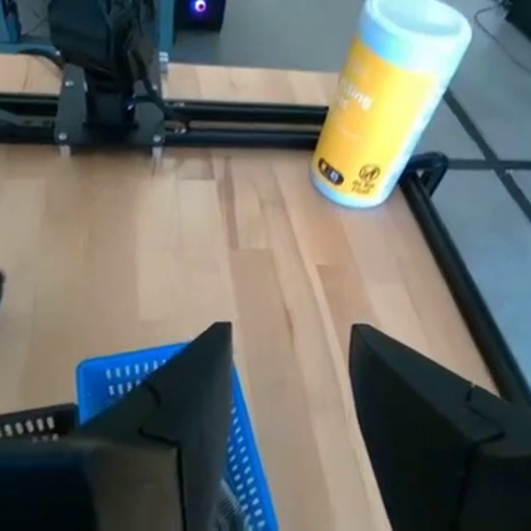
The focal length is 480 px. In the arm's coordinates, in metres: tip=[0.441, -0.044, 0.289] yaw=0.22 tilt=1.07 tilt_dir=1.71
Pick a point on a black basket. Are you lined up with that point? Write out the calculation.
Black basket: pixel (42, 425)
Going straight down, the gripper lands: below the picture
Error right in the picture ≈ -0.123 m
Error up in the picture ≈ 0.074 m
Picture right, in the arm's axes = (cos(yaw), sin(yaw)) = (cos(0.22), sin(0.22)) = (0.976, 0.218)
Picture up, in the arm's axes = (-sin(yaw), cos(yaw)) = (-0.218, 0.976)
Move = error right × picture right + error up × picture up = -0.123 × (0.976, 0.218) + 0.074 × (-0.218, 0.976) = (-0.136, 0.045) m
New position = tip + move = (0.441, -0.044) + (-0.136, 0.045) = (0.305, 0.001) m
Distance to move = √((-0.136)² + 0.045²) = 0.143 m
Lined up (within 0.02 m)? 0.143 ≥ 0.02, so no
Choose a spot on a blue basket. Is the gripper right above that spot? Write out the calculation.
Blue basket: pixel (114, 373)
Going straight down, the gripper lands: below the picture
Error right in the picture ≈ -0.080 m
Error up in the picture ≈ 0.114 m
Picture right, in the arm's axes = (cos(yaw), sin(yaw)) = (cos(0.22), sin(0.22)) = (0.976, 0.218)
Picture up, in the arm's axes = (-sin(yaw), cos(yaw)) = (-0.218, 0.976)
Move = error right × picture right + error up × picture up = -0.080 × (0.976, 0.218) + 0.114 × (-0.218, 0.976) = (-0.103, 0.094) m
New position = tip + move = (0.441, -0.044) + (-0.103, 0.094) = (0.338, 0.050) m
Distance to move = √((-0.103)² + 0.094²) = 0.139 m
Lined up (within 0.02 m)? 0.139 ≥ 0.02, so no
